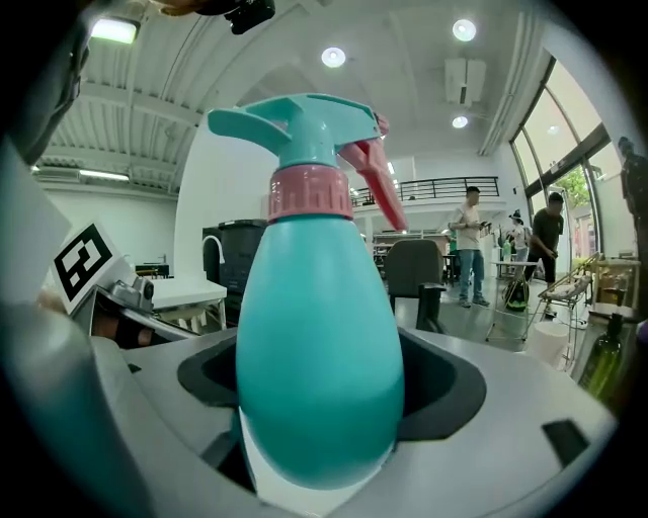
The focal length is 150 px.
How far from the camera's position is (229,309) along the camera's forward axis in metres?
1.284

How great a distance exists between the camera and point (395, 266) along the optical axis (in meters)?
1.046

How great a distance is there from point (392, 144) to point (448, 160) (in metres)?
2.181

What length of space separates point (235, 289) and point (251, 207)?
178.3 cm

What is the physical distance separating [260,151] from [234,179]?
98.7 cm

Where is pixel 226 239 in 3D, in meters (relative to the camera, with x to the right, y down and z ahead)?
(-0.943, -0.155, 1.330)

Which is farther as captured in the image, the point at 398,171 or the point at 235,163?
the point at 398,171

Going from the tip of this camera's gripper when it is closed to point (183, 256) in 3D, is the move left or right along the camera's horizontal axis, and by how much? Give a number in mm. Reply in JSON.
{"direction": "left", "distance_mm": 1300}

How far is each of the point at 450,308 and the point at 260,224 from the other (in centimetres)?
257.9

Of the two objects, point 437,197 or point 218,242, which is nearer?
point 218,242

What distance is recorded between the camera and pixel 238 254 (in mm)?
1296

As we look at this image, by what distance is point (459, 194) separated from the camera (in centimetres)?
407.7

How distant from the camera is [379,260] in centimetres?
517.1

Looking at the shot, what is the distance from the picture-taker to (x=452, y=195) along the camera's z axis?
166.30 inches

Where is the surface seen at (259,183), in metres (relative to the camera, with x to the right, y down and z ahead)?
(-1.240, -1.386, 2.674)

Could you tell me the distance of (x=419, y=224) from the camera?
5273 mm

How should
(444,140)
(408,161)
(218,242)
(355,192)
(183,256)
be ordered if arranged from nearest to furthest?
(218,242) < (183,256) < (444,140) < (408,161) < (355,192)

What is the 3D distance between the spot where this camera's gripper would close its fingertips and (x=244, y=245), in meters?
1.396

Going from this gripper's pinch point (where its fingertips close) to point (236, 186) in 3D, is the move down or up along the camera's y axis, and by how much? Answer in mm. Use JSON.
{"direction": "up", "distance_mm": 1172}

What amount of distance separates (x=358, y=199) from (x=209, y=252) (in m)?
6.244

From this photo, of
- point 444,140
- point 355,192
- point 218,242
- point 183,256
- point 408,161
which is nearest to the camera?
point 218,242

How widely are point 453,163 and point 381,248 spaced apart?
4.257 m

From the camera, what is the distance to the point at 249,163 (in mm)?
2373

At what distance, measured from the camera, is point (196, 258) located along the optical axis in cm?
120.9

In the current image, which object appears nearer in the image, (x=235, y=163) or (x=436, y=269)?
(x=436, y=269)

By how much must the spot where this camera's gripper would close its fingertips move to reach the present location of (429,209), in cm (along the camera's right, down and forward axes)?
(370.4, -164.0, 450.9)

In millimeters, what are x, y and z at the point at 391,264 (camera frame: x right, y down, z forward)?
(490, 68, 1059)
